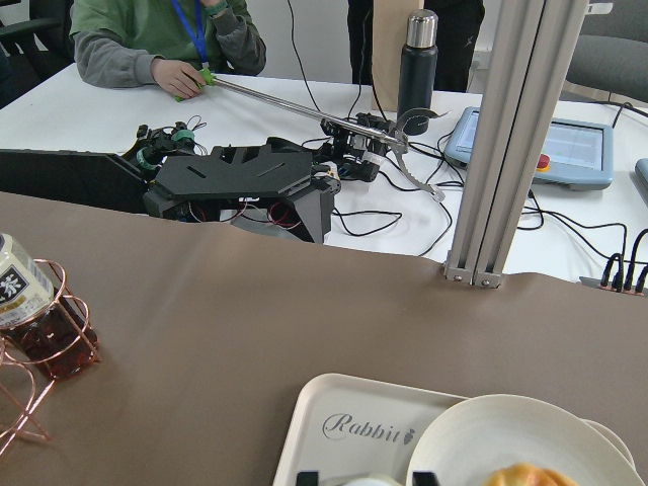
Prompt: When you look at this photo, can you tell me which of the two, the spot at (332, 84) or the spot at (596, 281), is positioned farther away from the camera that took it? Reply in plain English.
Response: The spot at (332, 84) is more distant.

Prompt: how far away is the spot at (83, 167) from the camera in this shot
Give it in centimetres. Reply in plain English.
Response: The spot at (83, 167) sits about 75.8 centimeters away.

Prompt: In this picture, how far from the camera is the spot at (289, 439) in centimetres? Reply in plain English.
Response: The spot at (289, 439) sits about 43.7 centimeters away.

